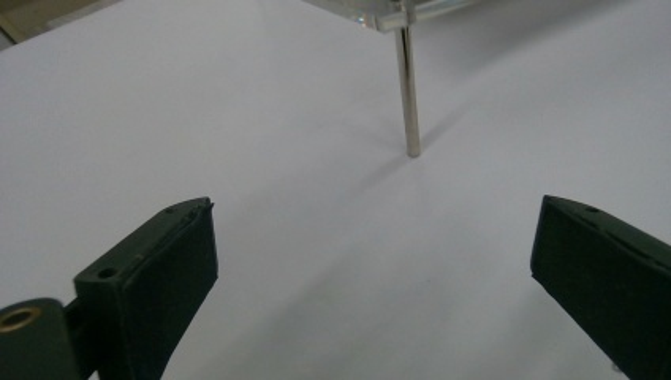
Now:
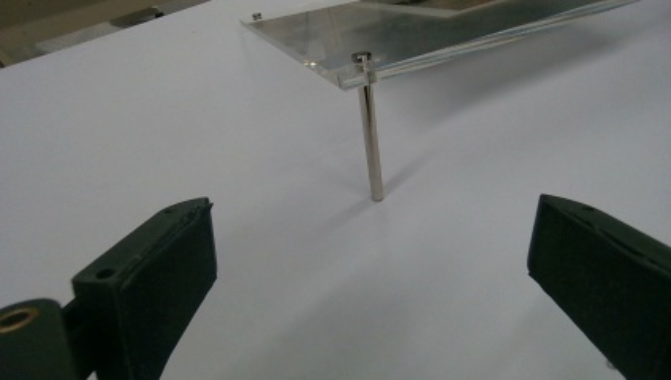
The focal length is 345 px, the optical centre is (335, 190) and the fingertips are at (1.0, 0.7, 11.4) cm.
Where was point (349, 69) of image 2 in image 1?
[387, 9]
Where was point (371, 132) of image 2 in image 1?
[408, 81]
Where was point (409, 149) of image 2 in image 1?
[446, 100]
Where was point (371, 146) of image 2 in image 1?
[408, 97]
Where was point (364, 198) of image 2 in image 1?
[399, 155]
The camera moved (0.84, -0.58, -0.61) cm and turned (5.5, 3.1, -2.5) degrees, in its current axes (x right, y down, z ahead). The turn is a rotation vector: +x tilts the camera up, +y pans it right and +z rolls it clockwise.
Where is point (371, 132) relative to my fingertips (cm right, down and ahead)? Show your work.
Same point in image 1: (408, 81)
Lens distortion: small
With the camera's turn undone = (408, 81) rotated by (-5.5, -3.1, 2.5) degrees = (391, 120)
Parallax in x = 391 - 371 = 20 px
Pixels from centre = 391 - 335 = 56 px
Depth = (focal length · move right - pixels from centre · move ahead) / parallax = (345 · 0.84 - 56 · (-0.61)) / 20 = (289.8 - (-34.16)) / 20 = 323.96 / 20 = 16.2 cm
Right of the camera = (x - centre x) · depth / focal length = (371 - 335) · 16.2 / 345 = 1.7 cm
Down from the camera = (y - centre y) · depth / focal length = (132 - 190) · 16.2 / 345 = -2.7 cm
Offset = (right, down, depth) - fingertips = (1.7, -2.7, 16.2) - (1.0, 0.7, 11.4) = (0.7, -3.4, 4.8) cm
Between the fingers? no
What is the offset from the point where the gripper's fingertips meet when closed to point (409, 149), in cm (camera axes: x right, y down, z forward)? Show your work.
Same point in image 1: (446, 100)
Lens distortion: small
With the camera's turn undone = (446, 100) rotated by (-5.5, -3.1, 2.5) degrees = (427, 140)
Parallax in x = 427 - 409 = 18 px
Pixels from centre = 427 - 335 = 92 px
Depth = (focal length · move right - pixels from centre · move ahead) / parallax = (345 · 0.84 - 92 · (-0.61)) / 18 = (289.8 - (-56.12)) / 18 = 345.92 / 18 = 19.2 cm
Right of the camera = (x - centre x) · depth / focal length = (409 - 335) · 19.2 / 345 = 4.1 cm
Down from the camera = (y - centre y) · depth / focal length = (149 - 190) · 19.2 / 345 = -2.3 cm
Offset = (right, down, depth) - fingertips = (4.1, -2.3, 19.2) - (1.0, 0.7, 11.4) = (3.1, -3.0, 7.8) cm
Between the fingers? no
